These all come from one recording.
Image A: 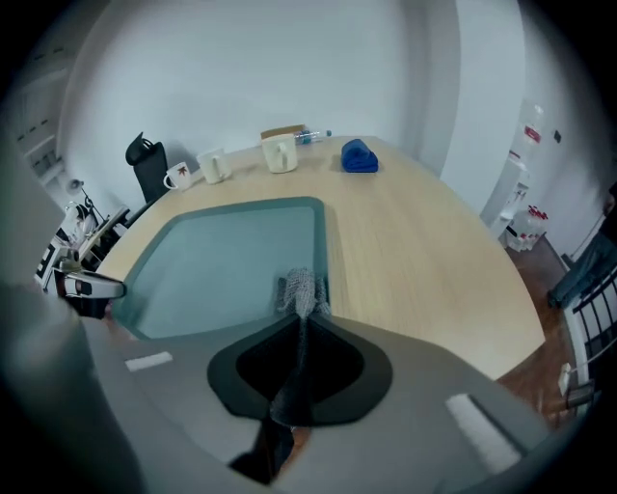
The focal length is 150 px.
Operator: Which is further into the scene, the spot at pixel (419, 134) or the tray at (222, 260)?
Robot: The spot at pixel (419, 134), I'd say.
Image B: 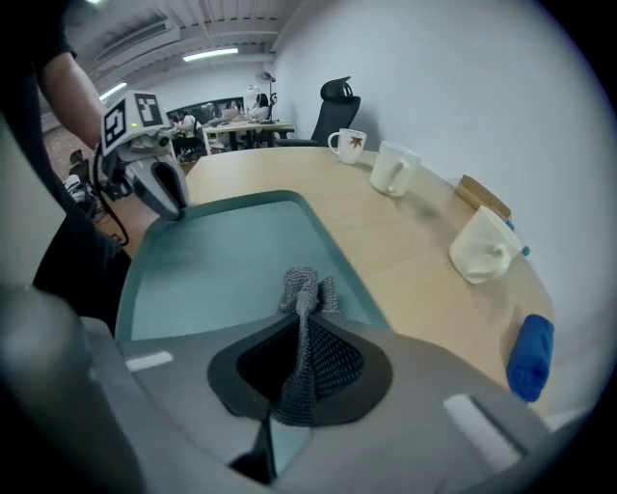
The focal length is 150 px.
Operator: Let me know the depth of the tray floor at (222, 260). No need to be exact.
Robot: It's 15 centimetres away.
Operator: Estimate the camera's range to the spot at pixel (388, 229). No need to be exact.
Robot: I'd estimate 21 centimetres.
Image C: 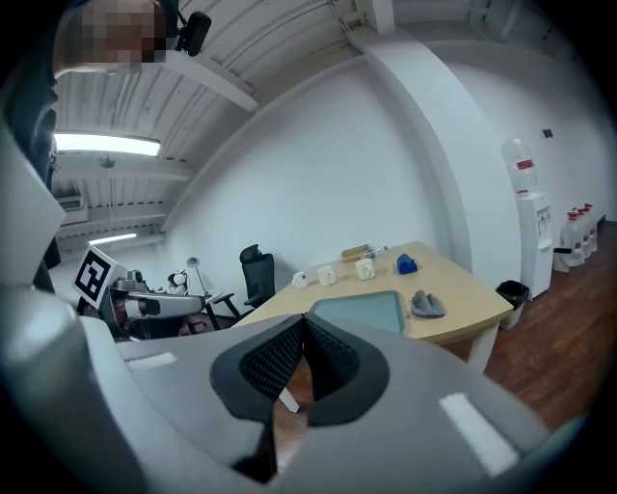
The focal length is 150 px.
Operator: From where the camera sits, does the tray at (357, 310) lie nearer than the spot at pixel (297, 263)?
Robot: yes
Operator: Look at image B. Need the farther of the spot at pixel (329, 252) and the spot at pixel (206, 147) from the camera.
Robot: It would be the spot at pixel (206, 147).
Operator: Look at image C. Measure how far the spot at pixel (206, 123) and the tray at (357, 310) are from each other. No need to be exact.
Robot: About 260 centimetres.
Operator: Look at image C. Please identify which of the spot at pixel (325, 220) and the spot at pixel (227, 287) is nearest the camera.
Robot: The spot at pixel (325, 220) is closer.
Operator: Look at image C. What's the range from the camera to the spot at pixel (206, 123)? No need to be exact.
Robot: The spot at pixel (206, 123) sits about 140 centimetres away.
